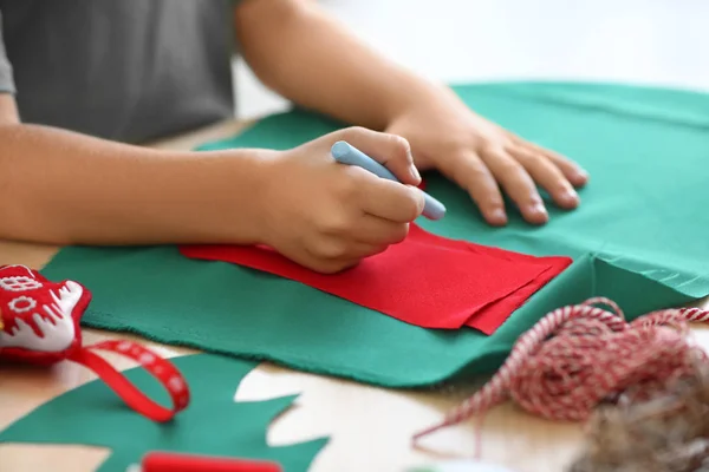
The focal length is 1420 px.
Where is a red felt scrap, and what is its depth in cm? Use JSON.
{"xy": [417, 277], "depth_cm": 84.2}
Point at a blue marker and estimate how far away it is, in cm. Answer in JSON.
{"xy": [382, 172], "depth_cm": 82.9}
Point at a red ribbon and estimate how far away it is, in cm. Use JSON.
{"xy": [128, 387], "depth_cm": 74.7}
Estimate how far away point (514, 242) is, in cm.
89.5
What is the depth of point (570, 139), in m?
1.056
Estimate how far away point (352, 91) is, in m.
1.066
